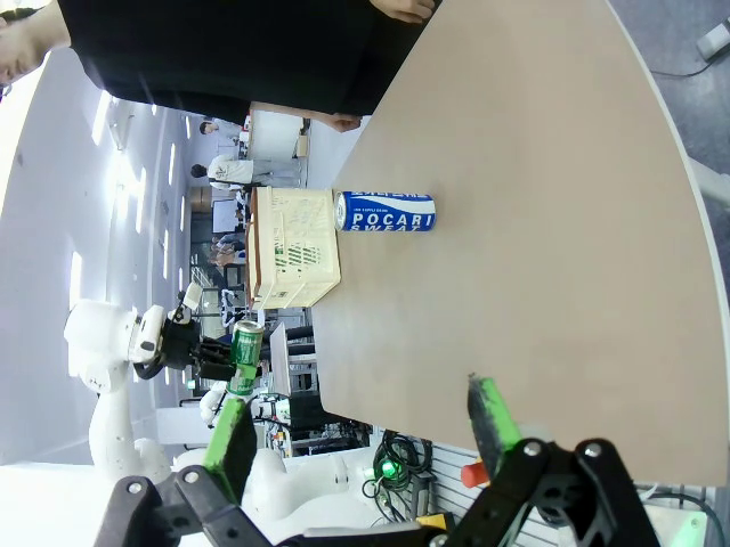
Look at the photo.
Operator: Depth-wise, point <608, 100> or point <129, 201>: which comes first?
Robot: point <608, 100>
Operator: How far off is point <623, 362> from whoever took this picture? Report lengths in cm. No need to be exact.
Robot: 29
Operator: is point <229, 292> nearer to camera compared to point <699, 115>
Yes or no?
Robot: no
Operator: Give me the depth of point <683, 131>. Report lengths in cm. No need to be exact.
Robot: 102
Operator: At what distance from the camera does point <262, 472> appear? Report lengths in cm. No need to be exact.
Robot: 94
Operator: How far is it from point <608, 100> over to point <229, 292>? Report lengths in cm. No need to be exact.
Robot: 566
